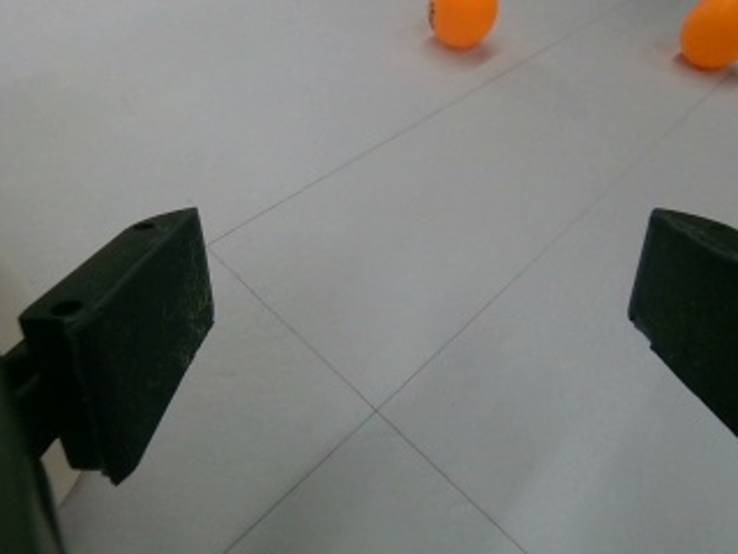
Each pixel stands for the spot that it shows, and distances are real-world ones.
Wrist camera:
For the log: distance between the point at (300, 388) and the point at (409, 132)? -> 14.2 centimeters.
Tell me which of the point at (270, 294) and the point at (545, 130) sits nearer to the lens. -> The point at (270, 294).
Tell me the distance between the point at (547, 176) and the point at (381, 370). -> 12.6 centimeters.
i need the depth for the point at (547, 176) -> 22.6 centimeters.
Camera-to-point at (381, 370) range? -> 16.1 centimeters.
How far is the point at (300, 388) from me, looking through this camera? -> 15.6 centimeters.
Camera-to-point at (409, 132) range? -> 24.3 centimeters.
